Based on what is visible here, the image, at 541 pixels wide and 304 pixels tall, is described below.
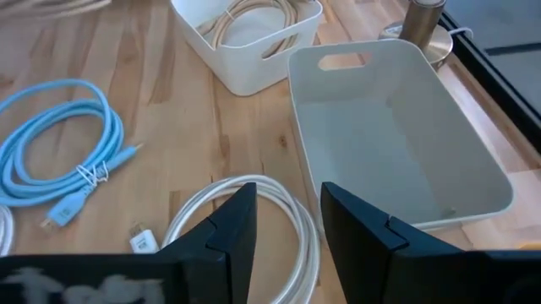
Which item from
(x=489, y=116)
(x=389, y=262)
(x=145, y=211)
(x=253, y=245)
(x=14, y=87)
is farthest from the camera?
(x=14, y=87)

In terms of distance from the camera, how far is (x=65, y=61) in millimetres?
401

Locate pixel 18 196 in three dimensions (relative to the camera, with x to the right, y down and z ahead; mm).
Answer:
(-252, 46, 273)

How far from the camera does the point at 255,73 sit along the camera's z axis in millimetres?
326

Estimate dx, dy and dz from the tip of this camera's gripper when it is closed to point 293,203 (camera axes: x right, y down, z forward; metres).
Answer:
(0.012, 0.029, 0.143)

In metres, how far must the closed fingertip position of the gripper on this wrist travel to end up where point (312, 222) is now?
0.15

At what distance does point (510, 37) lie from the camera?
188.2cm

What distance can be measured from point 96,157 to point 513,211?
42.0 cm

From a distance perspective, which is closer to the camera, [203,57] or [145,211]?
[145,211]

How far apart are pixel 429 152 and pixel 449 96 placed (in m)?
0.06

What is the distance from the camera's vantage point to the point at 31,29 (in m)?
0.45

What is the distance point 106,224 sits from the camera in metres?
0.26

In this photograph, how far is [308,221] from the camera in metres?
0.26

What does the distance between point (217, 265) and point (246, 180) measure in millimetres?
218

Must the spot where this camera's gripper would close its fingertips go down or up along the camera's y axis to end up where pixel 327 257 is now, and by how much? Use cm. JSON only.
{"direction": "down", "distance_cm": 7.6}

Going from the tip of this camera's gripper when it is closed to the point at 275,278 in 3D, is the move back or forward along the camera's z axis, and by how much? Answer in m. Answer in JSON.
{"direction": "forward", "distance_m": 0.126}

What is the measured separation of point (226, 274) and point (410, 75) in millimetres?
308

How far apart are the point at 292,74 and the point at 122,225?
0.23 m

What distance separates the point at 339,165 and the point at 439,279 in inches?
9.92

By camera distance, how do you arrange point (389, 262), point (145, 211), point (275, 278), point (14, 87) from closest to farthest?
point (389, 262) < point (275, 278) < point (145, 211) < point (14, 87)

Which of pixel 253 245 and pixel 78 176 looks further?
pixel 78 176

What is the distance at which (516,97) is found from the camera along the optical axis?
0.33 meters

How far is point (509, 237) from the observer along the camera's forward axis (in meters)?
0.25

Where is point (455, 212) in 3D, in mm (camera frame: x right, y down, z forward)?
(168, 55, 246)

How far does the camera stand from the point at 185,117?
33.9cm

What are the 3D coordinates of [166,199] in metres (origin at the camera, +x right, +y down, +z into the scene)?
(-0.104, 0.049, 0.278)

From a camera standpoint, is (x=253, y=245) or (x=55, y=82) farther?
(x=55, y=82)
